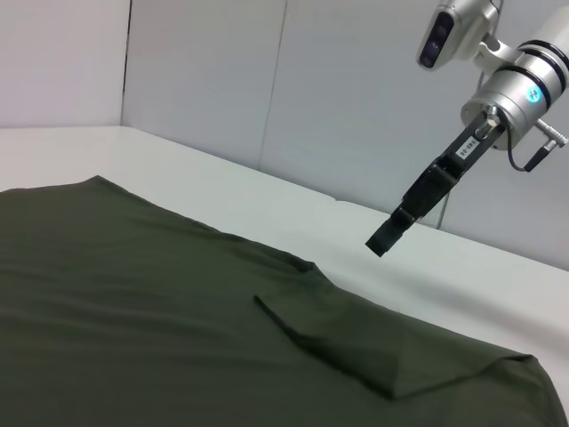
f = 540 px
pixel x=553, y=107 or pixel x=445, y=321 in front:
pixel x=445, y=321
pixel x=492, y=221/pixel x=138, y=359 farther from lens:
pixel x=492, y=221
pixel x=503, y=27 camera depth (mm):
793
